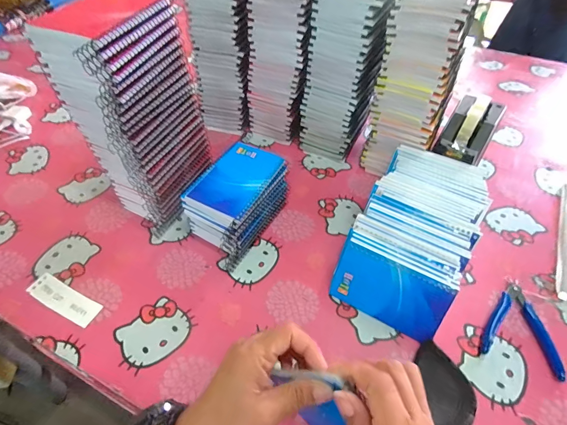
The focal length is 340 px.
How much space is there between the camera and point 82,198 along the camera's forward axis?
0.550m

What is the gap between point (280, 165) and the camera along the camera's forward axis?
0.486 m

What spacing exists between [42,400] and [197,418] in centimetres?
114.9

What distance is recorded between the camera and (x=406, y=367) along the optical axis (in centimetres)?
24.9

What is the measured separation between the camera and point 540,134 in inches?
28.81

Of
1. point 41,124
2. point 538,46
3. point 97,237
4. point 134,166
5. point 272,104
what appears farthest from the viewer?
point 538,46

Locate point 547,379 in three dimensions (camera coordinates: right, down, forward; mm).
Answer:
(297, 187, 395)

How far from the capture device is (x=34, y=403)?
1.038 metres

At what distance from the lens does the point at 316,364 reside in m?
0.261

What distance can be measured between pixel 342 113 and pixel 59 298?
496mm

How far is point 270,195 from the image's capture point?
0.481 m

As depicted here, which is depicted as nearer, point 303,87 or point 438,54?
point 438,54

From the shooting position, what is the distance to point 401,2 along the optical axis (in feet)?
1.429

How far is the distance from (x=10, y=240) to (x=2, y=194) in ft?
0.353

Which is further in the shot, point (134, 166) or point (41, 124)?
point (41, 124)

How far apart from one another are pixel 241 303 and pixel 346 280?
0.450 ft

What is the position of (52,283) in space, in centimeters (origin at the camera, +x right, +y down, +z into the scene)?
(-30.8, 9.5, 44.4)

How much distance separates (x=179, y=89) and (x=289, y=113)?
234 mm

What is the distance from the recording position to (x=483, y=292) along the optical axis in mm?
463

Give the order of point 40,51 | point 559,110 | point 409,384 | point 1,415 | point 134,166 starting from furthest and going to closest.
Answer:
point 1,415
point 559,110
point 134,166
point 40,51
point 409,384

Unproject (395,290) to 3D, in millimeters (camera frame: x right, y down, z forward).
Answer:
(135, 93, 416)

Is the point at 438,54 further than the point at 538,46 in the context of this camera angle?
No

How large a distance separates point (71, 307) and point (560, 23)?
1875 millimetres
